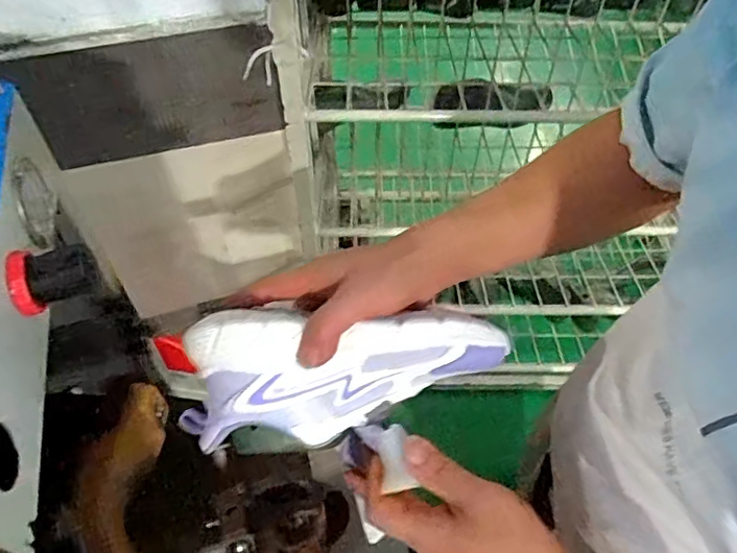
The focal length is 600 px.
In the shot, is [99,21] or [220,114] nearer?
[99,21]

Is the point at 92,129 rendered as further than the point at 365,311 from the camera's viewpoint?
Yes

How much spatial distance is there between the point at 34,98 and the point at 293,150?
14.42 inches

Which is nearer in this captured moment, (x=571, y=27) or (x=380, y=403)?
(x=380, y=403)

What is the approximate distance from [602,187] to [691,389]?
17.7cm

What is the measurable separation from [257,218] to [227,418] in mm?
726

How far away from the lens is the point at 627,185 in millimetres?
464

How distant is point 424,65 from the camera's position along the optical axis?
38.98 inches

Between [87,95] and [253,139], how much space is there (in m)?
0.253

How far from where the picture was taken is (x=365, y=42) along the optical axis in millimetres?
972

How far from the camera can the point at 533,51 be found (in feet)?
3.309

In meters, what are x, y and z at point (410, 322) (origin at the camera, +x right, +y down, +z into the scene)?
(0.031, 0.034, 0.433)

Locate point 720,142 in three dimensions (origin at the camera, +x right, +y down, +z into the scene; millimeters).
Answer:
(196, -75, 332)

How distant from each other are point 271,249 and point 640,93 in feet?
2.826

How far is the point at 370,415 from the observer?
46.0 centimetres

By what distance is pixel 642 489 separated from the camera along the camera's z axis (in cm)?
35.7

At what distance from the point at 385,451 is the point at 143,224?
2.938 ft

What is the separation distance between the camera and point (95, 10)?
2.522ft

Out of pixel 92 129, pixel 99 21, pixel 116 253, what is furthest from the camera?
pixel 116 253

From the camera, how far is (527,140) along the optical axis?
1.139m

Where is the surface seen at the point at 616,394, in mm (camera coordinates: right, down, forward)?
(165, 79, 397)

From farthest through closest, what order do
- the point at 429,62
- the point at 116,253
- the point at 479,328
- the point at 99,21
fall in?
the point at 116,253
the point at 429,62
the point at 99,21
the point at 479,328

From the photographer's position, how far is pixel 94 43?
0.798m
